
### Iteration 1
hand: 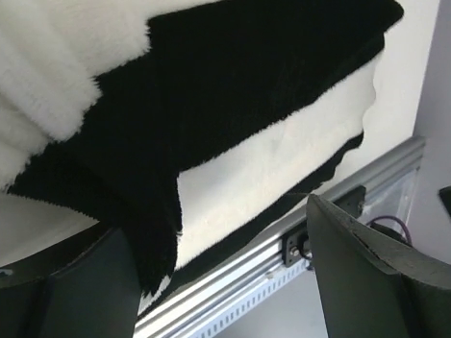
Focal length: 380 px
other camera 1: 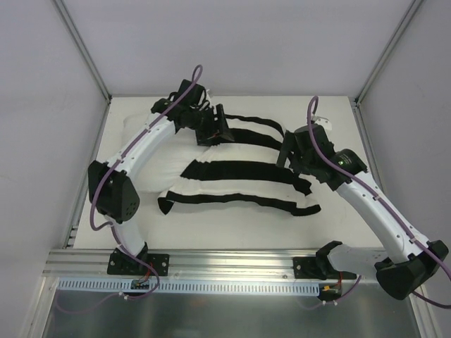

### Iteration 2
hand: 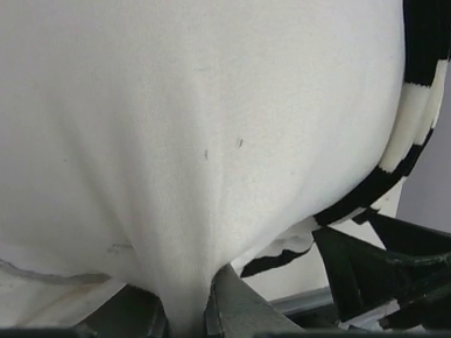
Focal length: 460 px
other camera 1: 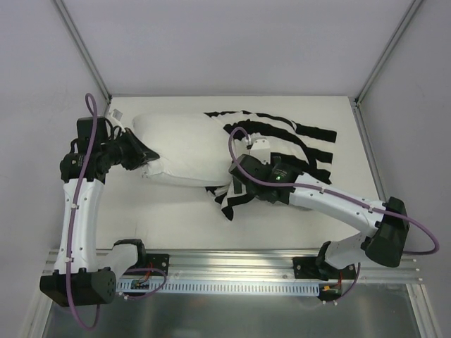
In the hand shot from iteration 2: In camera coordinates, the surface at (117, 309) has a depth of 0.08 m.
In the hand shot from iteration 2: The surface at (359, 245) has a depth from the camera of 0.36 m.
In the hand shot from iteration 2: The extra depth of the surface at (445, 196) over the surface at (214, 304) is 0.81 m.
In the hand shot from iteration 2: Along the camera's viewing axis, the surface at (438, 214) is 0.90 m out.
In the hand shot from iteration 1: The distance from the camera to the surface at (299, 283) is 0.66 m.
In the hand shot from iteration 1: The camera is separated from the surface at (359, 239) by 0.09 m.
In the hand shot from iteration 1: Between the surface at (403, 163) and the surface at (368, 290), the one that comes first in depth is the surface at (368, 290).
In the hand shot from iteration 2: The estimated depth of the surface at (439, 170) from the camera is 0.90 m.
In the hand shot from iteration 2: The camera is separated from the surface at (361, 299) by 0.35 m.
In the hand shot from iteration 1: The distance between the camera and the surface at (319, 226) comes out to 0.13 m.
